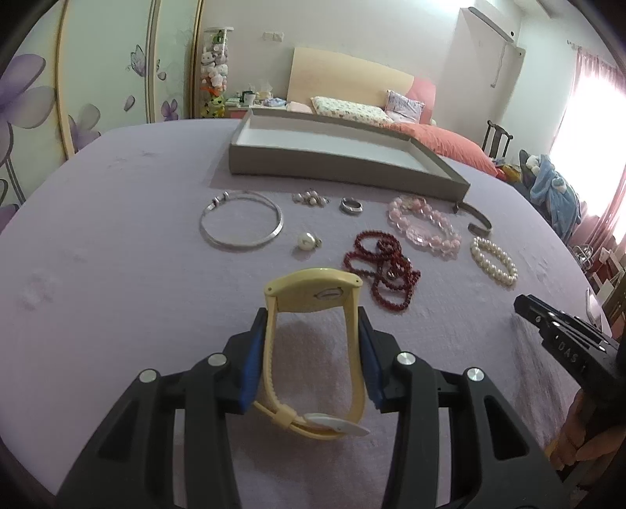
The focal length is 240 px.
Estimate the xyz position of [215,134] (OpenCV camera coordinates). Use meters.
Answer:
(-0.161, -0.201, 0.342)

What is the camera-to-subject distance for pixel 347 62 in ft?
5.415

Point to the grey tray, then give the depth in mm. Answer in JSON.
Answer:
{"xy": [344, 165], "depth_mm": 258}

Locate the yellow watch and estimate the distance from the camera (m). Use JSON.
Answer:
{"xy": [313, 298], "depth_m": 0.116}

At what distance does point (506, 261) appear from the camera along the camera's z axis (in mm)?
227

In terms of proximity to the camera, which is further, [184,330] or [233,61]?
[233,61]

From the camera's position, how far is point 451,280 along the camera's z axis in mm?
190

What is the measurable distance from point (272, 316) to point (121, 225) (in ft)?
0.584

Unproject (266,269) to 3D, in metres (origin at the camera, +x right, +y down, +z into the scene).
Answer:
(-0.031, 0.010, 0.164)

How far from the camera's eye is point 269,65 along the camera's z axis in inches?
64.32

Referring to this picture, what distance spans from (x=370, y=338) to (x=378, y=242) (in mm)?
127

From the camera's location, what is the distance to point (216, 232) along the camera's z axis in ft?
0.595

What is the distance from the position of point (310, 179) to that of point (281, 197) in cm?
5.5

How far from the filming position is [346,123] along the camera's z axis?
41.1 centimetres

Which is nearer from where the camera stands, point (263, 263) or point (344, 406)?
point (344, 406)

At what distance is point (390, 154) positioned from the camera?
399 mm

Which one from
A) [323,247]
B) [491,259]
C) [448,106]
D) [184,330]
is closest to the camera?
[184,330]

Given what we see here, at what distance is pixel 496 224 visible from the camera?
0.305 m

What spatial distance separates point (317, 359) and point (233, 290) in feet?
0.224
